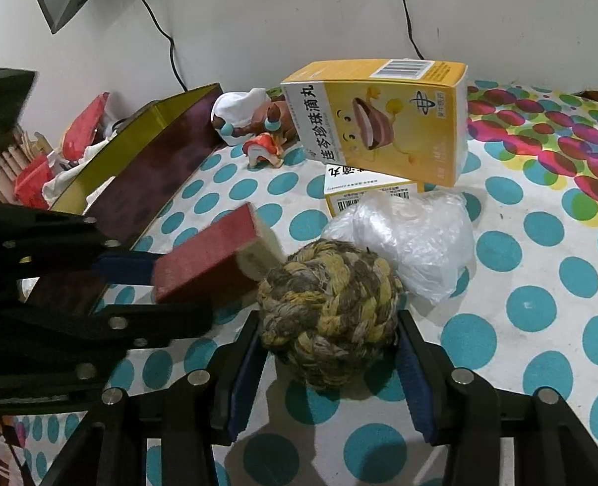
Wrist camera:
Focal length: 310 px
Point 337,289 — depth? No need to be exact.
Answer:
9 centimeters
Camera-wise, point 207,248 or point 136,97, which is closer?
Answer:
point 207,248
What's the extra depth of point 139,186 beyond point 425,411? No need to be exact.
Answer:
17 centimeters
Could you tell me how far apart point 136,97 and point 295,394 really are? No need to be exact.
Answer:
69 centimeters
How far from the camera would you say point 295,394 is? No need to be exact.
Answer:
12 centimeters
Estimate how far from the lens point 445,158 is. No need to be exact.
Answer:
11 centimeters
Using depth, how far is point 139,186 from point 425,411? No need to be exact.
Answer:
26 centimeters
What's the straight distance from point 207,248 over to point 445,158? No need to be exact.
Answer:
11 centimeters
